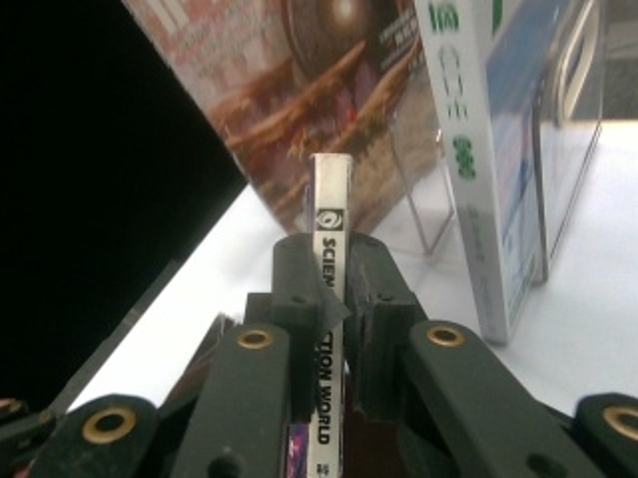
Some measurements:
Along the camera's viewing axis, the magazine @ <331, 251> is 108 mm out.
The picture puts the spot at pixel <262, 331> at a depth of 72 mm.
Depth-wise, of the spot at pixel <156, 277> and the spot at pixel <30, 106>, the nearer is the spot at pixel <30, 106>.
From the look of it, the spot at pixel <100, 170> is 1113 mm from the camera.
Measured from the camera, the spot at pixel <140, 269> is 1288 mm away.
